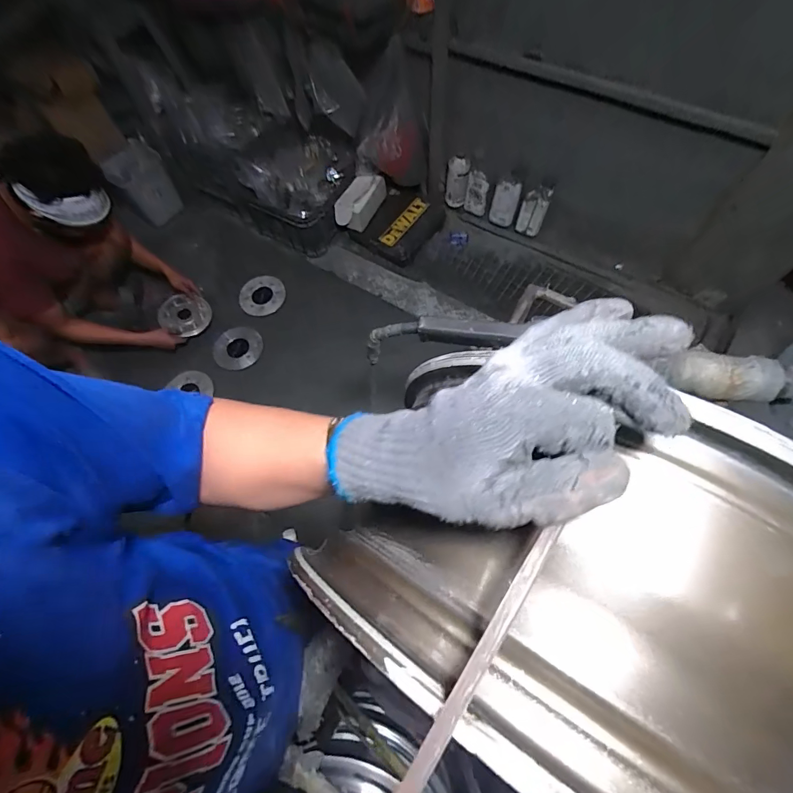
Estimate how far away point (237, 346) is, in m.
1.538
